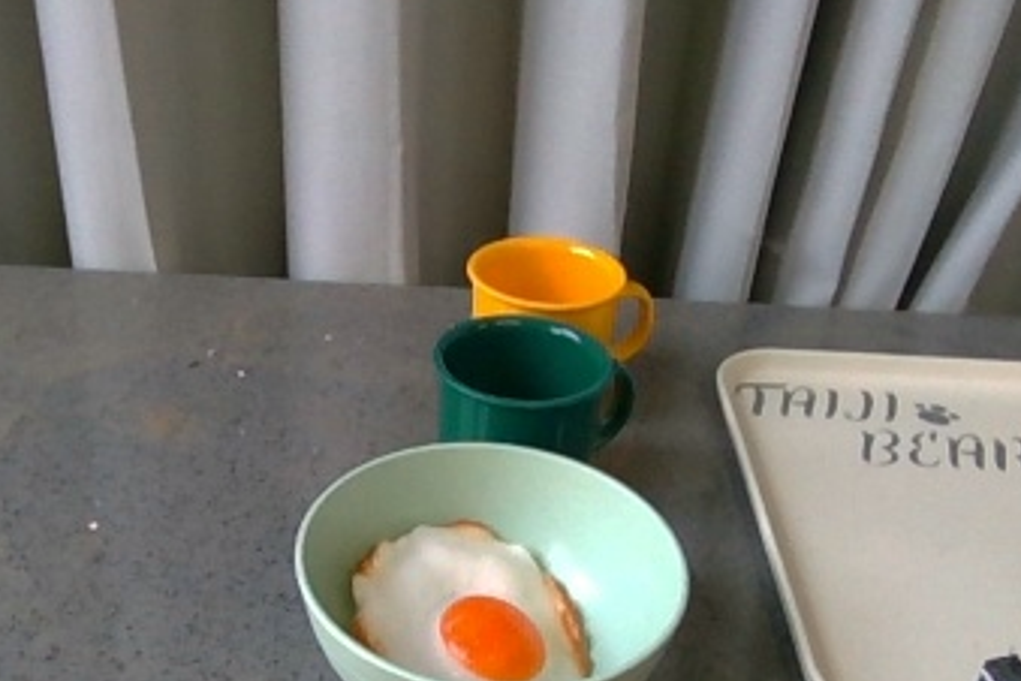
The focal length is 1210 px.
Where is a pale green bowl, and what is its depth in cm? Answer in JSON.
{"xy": [597, 537], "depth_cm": 43.7}
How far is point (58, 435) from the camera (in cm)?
56.3
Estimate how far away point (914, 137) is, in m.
0.624
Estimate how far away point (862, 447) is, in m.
0.556
